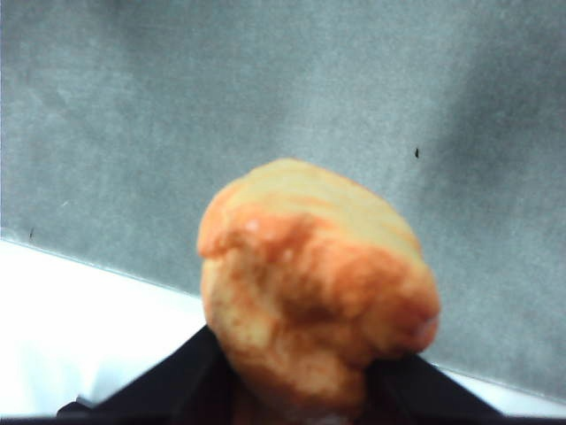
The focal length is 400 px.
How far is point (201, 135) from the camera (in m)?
0.300
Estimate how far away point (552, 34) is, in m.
0.216
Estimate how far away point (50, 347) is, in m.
0.376
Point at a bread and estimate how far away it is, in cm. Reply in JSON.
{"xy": [315, 283], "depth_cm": 7.3}
